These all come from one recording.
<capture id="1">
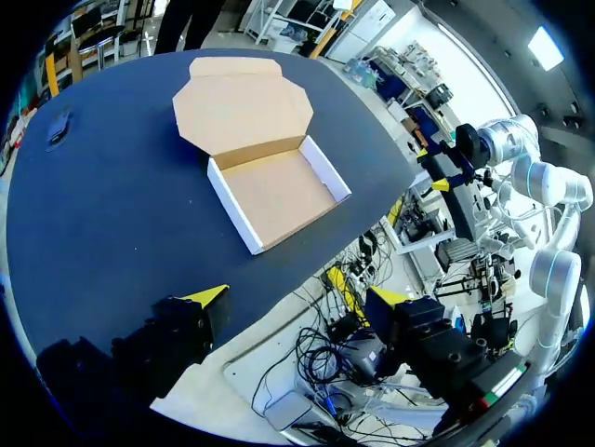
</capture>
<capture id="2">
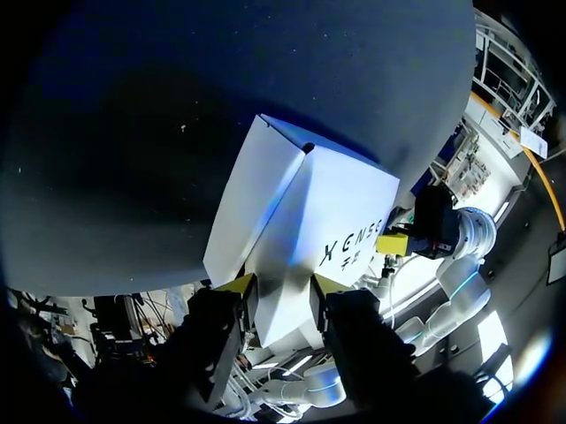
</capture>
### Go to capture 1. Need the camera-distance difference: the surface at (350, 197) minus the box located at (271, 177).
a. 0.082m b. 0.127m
a

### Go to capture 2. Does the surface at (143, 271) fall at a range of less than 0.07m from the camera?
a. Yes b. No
b

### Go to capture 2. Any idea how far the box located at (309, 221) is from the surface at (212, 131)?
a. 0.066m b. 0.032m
a

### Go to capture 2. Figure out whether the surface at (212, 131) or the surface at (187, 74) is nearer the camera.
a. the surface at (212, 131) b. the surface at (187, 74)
b

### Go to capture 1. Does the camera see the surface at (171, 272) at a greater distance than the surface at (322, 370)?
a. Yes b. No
b

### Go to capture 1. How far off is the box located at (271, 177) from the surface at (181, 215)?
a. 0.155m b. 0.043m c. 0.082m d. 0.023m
a

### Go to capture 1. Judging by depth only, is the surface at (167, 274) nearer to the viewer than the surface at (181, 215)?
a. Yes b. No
a

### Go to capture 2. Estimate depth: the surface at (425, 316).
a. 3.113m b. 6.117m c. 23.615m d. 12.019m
a

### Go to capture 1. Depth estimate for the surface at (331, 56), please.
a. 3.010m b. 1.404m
a

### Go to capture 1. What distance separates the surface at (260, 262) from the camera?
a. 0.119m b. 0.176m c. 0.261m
c

